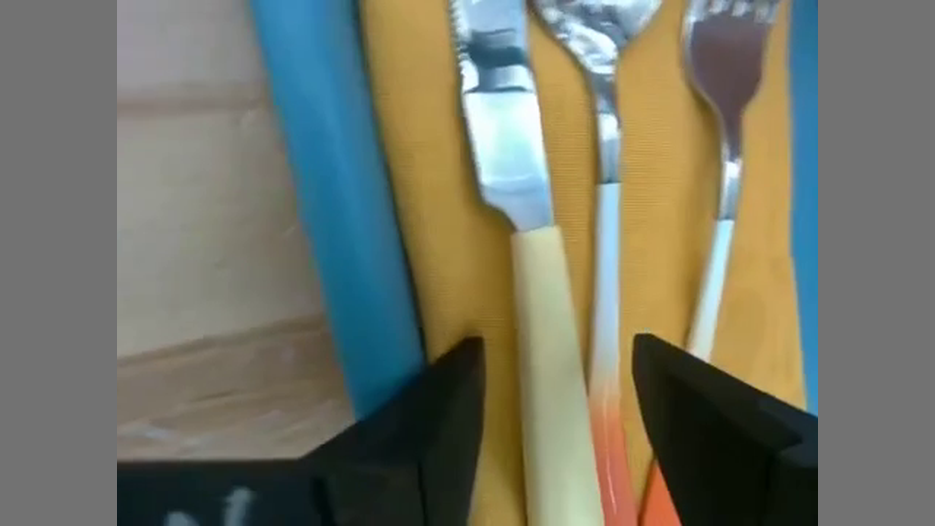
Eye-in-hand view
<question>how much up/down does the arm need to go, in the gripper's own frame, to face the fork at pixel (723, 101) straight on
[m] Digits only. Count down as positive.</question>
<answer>-0.054</answer>
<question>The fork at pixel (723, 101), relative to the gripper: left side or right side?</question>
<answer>right</answer>
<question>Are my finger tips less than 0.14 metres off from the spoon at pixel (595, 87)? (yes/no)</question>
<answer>Yes</answer>
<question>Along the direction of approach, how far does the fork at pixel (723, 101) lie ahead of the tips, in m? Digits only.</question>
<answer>0.030</answer>
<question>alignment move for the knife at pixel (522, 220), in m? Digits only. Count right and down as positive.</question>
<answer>-0.008, -0.032</answer>
